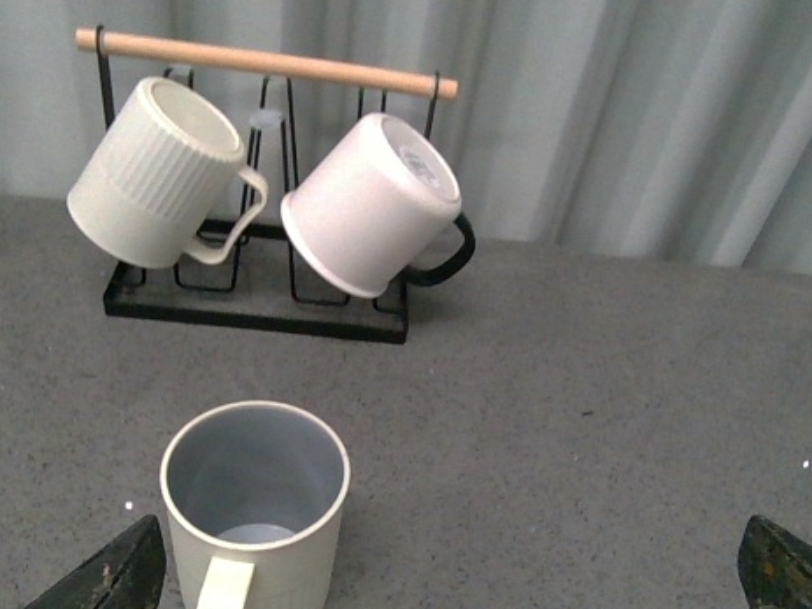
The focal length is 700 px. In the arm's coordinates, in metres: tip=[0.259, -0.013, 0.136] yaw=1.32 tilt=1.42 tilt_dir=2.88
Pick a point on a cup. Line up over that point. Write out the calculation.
Cup: pixel (253, 478)
Where the gripper would land: below the picture
Gap right in the picture ≈ -0.055 m
Gap up in the picture ≈ 0.188 m
Picture right, in the arm's axes = (cos(yaw), sin(yaw)) = (cos(1.32), sin(1.32)) = (0.248, 0.969)
Picture up, in the arm's axes = (-sin(yaw), cos(yaw)) = (-0.969, 0.248)
Move = gap right * picture right + gap up * picture up = -0.055 * (0.248, 0.969) + 0.188 * (-0.969, 0.248) = (-0.196, -0.007) m
Target = tip + move = (0.259, -0.013) + (-0.196, -0.007) = (0.063, -0.020) m
Distance to move = sqrt((-0.196)^2 + (-0.007)^2) = 0.196 m
Lined up to begin with (within 0.02 m)? 0.196 >= 0.02, so no
